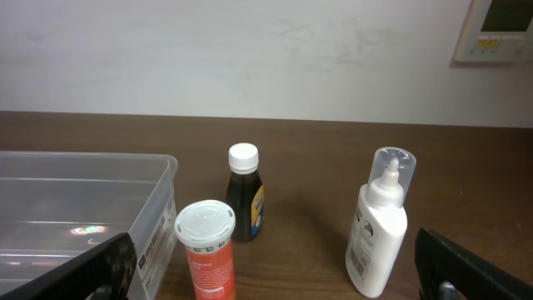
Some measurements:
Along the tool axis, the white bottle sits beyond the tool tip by 0.097 metres.
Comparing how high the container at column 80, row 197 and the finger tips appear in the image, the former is higher.
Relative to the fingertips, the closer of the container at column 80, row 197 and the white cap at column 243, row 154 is the white cap.
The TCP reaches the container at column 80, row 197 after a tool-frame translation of 0.216 metres left, 0.110 metres down and 0.188 metres forward.
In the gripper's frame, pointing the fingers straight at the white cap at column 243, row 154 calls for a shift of 0.021 metres left and 0.044 metres down.
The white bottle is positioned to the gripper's right.
